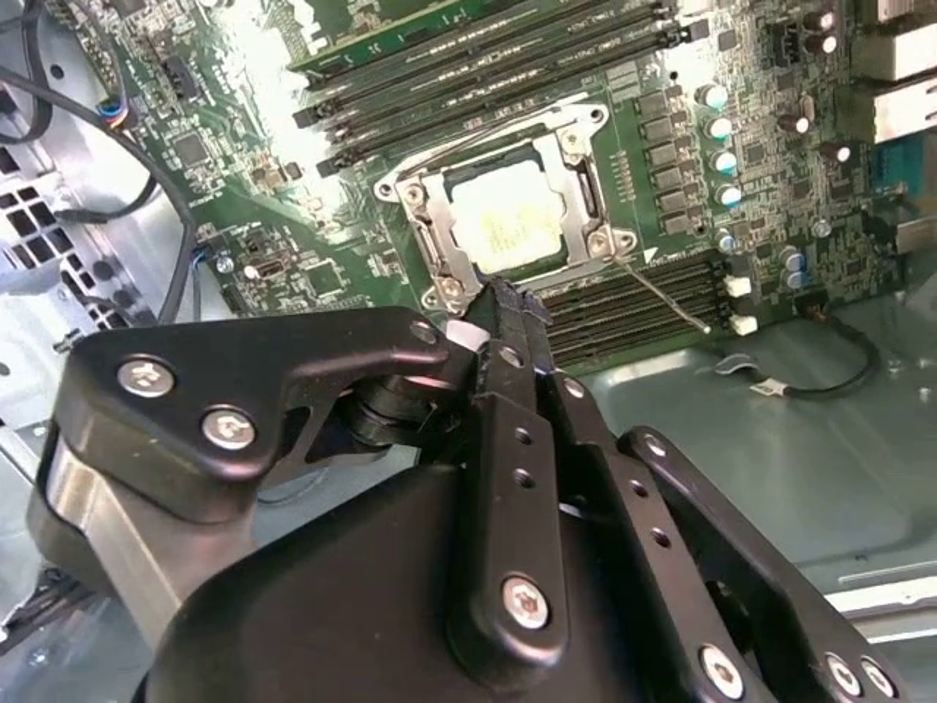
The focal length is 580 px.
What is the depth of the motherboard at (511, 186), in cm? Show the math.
Real size ≈ 30.8 cm
Opposite edges: (180, 186), (906, 186)
Size in the image = 906 - 180 = 726 px
Depth = focal length · real size / size in the image = 580 · 30.8 / 726 = 24.6 cm
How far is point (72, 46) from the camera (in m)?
0.24
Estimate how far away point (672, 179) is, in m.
0.24
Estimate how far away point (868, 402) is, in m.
0.22
